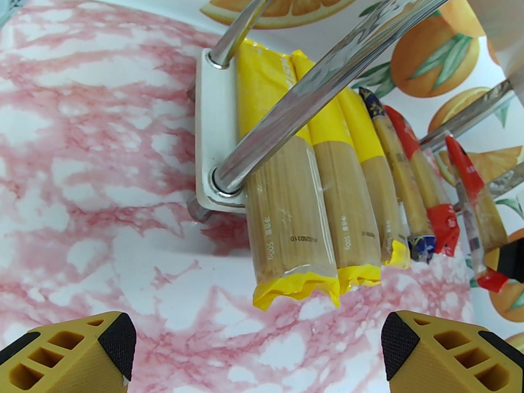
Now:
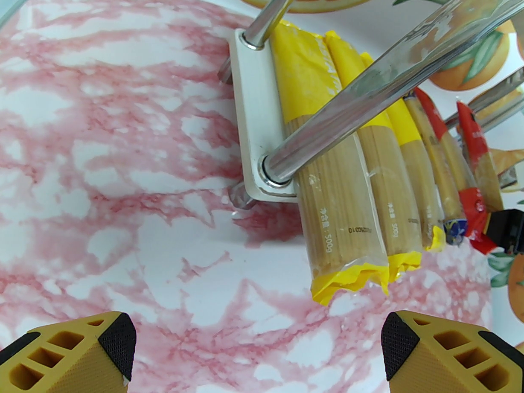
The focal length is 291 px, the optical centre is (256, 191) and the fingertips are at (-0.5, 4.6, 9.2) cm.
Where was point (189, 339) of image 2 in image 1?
[164, 343]
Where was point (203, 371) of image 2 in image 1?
[179, 373]
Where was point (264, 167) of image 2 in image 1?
[214, 178]
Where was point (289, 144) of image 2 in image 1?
[235, 154]
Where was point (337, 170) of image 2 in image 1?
[285, 181]
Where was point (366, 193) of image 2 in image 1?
[315, 205]
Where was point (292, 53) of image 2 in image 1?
[253, 70]
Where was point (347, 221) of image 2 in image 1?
[292, 230]
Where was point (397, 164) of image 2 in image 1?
[353, 179]
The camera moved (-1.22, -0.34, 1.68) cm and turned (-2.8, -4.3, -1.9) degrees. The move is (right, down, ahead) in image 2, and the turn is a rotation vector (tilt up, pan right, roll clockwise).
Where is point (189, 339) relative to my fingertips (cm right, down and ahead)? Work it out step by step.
Match in image 1: (164, 343)
Lens distortion: too large to triangulate
Estimated depth ≈ 20.7 cm
Right of the camera ≈ -5.4 cm
Down from the camera ≈ 12.0 cm
Offset = (right, down, depth) - fingertips = (-5.4, 12.0, 20.7) - (-0.5, 4.6, 9.2) = (-4.9, 7.4, 11.5) cm
If I closed now, would that point be between the fingertips? no
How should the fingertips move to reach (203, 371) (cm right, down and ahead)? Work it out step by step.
Match in image 1: (179, 373)
Lens distortion: too large to triangulate
Estimated depth ≈ 20.0 cm
Right of the camera ≈ -4.4 cm
Down from the camera ≈ 14.8 cm
Offset = (right, down, depth) - fingertips = (-4.4, 14.8, 20.0) - (-0.5, 4.6, 9.2) = (-3.9, 10.2, 10.8) cm
If I closed now, would that point be between the fingertips? no
